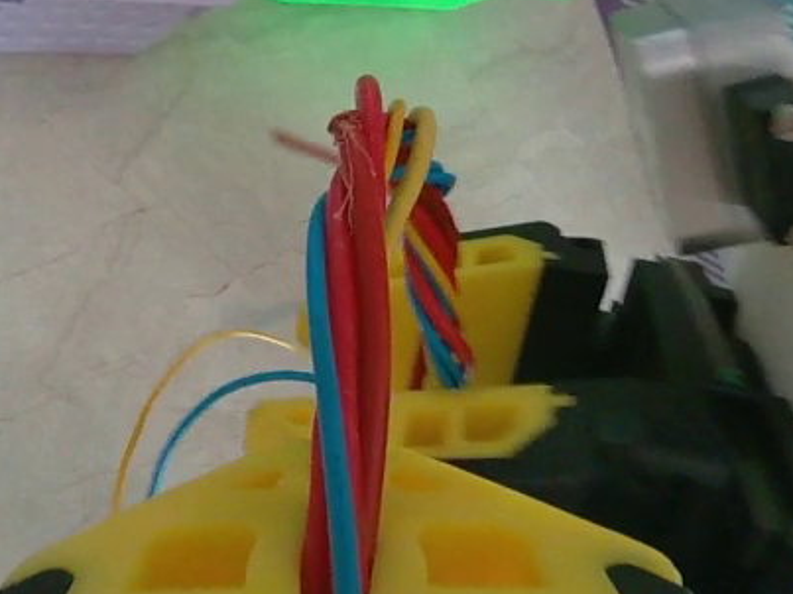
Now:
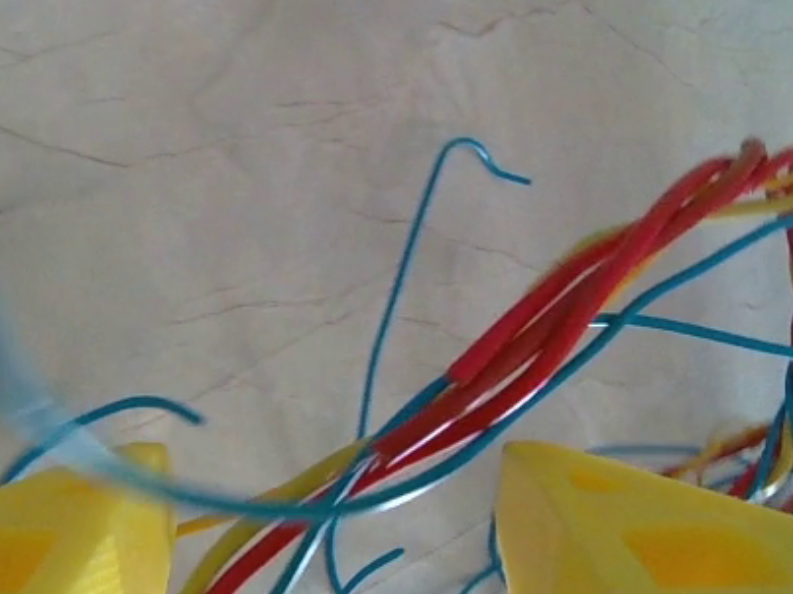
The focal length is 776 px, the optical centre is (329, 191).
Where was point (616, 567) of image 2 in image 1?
on the gripper
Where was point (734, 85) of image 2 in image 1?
hidden
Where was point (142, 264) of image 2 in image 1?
[29, 465]
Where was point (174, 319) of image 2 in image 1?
[52, 489]
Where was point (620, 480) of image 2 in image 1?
on the gripper
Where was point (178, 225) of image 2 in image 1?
[44, 441]
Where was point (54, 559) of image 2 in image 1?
on the gripper
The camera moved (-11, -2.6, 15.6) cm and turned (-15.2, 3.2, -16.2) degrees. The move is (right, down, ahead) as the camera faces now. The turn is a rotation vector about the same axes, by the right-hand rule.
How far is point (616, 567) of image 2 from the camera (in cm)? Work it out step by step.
Match in image 1: it moves with the camera, so can't triangulate
Depth ≈ 6.3 cm
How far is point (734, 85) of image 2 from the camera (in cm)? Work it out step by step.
Match in image 1: hidden, so can't triangulate
Depth ≈ 32.7 cm
